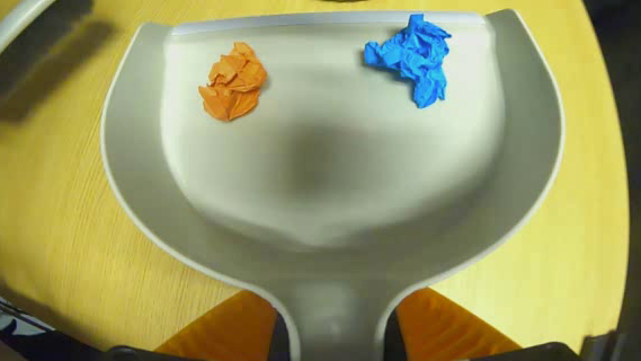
[request] Between the point at column 114, row 120 and the point at column 411, row 358, which is further from where the shot was taken? Return JSON.
[reply] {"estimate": "point at column 114, row 120"}
[request] Depth difference? the point at column 136, row 12 vs. the point at column 359, row 346. [mm] Return JSON.
[reply] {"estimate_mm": 229}
[request] Is the point at column 292, row 76 more distant from the camera than 320 mm? Return JSON.
[reply] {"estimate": false}
